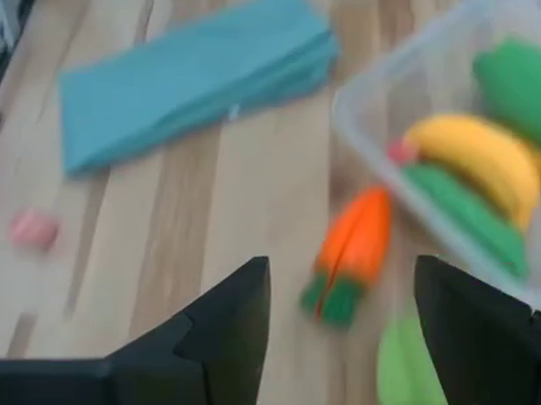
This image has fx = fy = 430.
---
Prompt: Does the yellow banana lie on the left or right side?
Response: Right

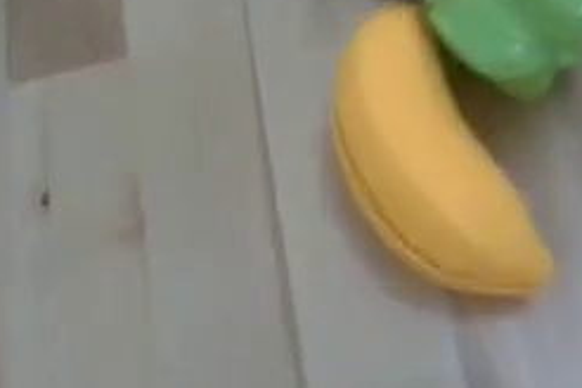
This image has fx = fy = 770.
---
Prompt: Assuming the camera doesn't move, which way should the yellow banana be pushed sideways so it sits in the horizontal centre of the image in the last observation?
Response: Left

